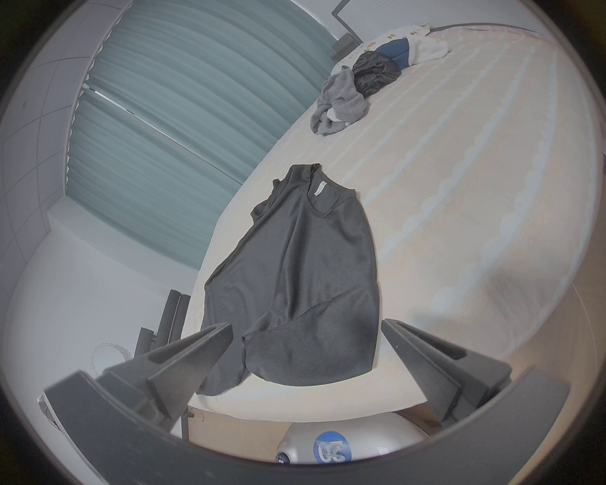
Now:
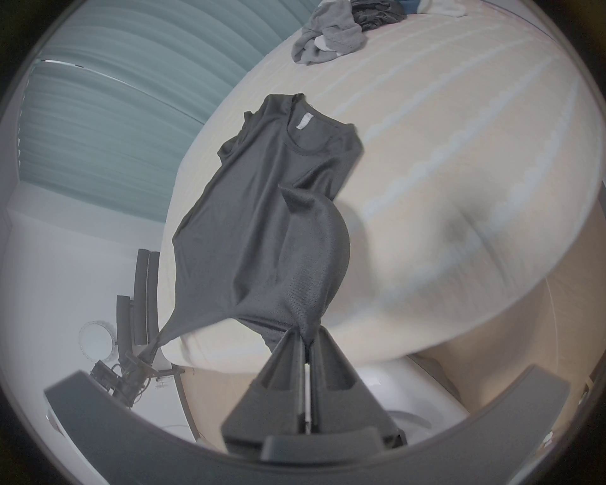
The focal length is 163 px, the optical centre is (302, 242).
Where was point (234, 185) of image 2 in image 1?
[263, 242]
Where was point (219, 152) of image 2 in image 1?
[251, 213]
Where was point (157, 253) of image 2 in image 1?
[188, 296]
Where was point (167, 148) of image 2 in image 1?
[207, 203]
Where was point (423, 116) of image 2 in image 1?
[414, 172]
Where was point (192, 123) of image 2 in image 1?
[231, 183]
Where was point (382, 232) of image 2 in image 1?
[380, 283]
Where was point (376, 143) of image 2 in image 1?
[375, 204]
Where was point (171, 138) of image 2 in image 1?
[212, 195]
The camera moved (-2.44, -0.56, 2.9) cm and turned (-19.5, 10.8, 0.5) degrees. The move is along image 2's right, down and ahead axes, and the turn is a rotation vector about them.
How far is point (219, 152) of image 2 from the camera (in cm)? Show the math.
In image 1: (251, 213)
Lens distortion: too large to triangulate
Depth: about 34.8 cm
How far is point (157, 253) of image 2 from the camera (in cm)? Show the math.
In image 1: (188, 296)
Lens distortion: too large to triangulate
Depth: about 177.2 cm
